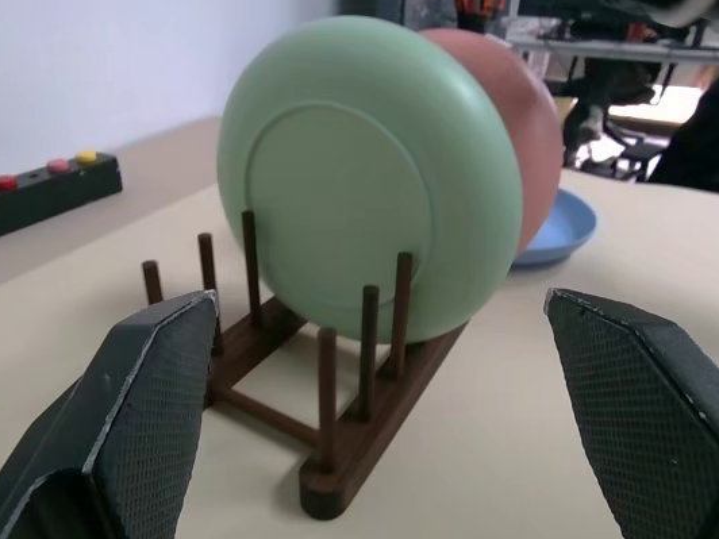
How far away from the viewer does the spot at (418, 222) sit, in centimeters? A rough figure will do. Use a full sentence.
From the viewpoint of this photo, the spot at (418, 222) is 25 centimeters away.
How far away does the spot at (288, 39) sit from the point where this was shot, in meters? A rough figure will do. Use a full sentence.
The z-distance from the camera to the spot at (288, 39) is 0.26 meters.
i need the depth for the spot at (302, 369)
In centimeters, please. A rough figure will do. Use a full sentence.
From the lens, the spot at (302, 369) is about 33 centimeters away.
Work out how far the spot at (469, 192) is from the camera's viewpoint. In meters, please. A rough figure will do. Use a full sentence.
The spot at (469, 192) sits 0.23 meters from the camera.
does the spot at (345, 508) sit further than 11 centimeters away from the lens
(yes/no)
Yes
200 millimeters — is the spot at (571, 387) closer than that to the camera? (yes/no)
Yes
